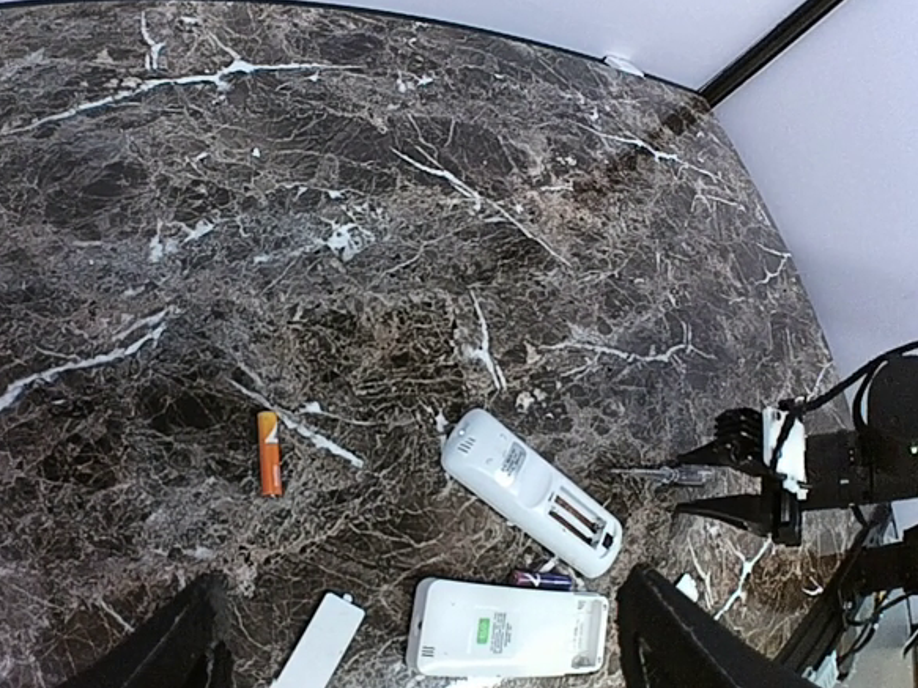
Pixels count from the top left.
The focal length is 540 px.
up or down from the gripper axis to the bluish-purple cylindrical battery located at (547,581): down
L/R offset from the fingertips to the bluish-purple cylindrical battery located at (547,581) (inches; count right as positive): 3.1
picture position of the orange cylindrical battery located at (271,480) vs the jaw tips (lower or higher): higher
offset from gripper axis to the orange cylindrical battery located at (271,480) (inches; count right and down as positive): (-2.9, 3.6)
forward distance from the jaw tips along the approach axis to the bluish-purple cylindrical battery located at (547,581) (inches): 5.7
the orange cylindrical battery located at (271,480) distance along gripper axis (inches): 5.5
